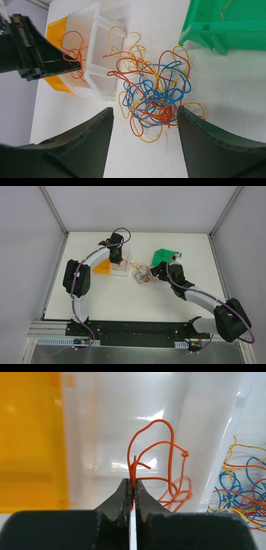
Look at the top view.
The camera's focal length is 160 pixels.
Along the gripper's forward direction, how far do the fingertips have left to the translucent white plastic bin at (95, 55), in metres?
0.165 metres

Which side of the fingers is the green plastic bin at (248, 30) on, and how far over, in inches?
Right: 3.5 inches

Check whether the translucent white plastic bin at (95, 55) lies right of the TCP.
No

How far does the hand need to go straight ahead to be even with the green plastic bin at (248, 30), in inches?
1.8 inches

